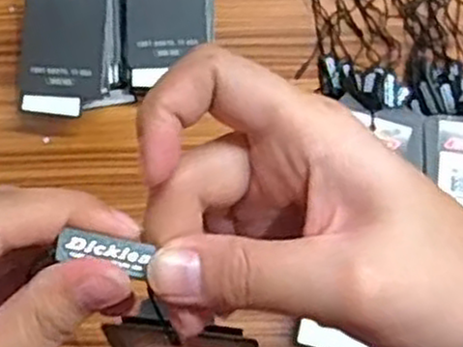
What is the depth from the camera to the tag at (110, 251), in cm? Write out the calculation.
Opposite edges: (55, 242), (150, 263)
Actual size parallel to the image plane ≈ 2.6 cm
Size in pixels = √((150 - 55)² + (263 - 242)²) = 97 px
Focal length ≈ 760 px
Depth = focal length · actual size / size in pixels = 760 · 2.6 / 97 = 20.4 cm
